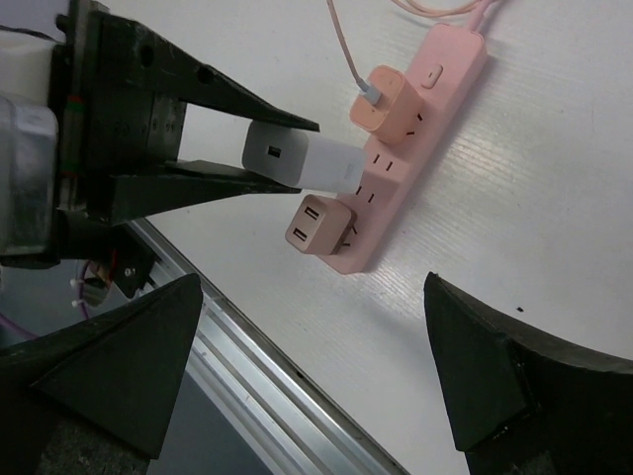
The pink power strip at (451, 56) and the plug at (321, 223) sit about 15.0 cm from each other.
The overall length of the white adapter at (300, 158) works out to 7.4 cm.
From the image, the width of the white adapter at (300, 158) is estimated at 3.0 cm.
